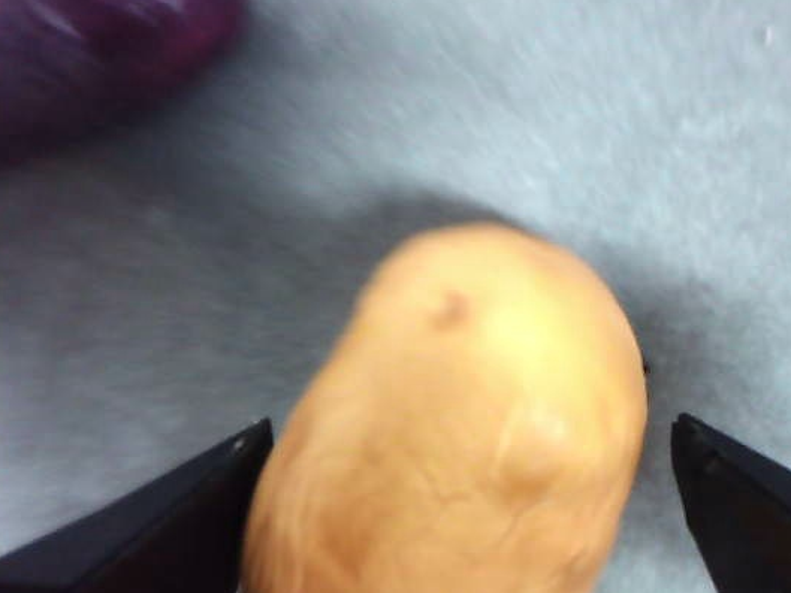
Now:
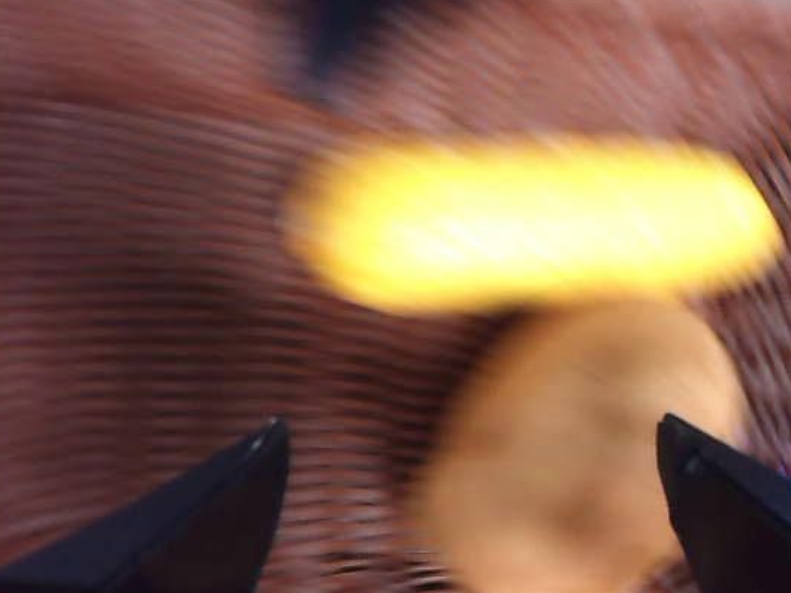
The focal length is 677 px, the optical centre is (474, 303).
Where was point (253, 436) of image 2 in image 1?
on the gripper
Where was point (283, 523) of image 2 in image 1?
on the gripper
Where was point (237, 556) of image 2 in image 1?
on the gripper
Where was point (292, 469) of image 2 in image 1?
on the gripper
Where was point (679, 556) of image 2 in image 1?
on the gripper
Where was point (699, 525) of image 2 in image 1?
on the gripper
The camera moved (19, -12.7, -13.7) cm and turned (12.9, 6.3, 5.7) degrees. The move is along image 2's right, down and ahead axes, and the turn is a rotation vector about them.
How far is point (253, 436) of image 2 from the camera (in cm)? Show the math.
In image 1: it moves with the camera, so can't triangulate
Depth ≈ 11.8 cm
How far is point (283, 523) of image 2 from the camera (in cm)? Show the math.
In image 1: it moves with the camera, so can't triangulate
Depth ≈ 11.5 cm
